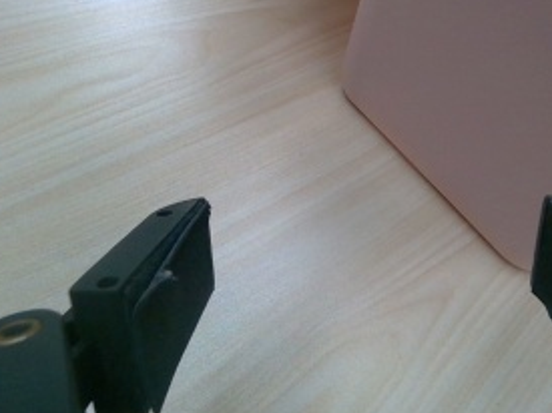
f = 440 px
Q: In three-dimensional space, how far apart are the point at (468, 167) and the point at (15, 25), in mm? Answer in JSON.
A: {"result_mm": 241}
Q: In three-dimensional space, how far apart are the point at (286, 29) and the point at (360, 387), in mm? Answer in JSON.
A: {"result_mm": 209}
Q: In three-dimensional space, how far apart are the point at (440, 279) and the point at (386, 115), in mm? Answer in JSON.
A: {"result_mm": 89}
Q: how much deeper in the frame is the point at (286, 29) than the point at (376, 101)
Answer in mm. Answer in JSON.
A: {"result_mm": 44}
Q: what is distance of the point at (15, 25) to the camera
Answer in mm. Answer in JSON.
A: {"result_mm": 240}
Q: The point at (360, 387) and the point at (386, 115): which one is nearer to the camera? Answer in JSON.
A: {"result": "point at (360, 387)"}
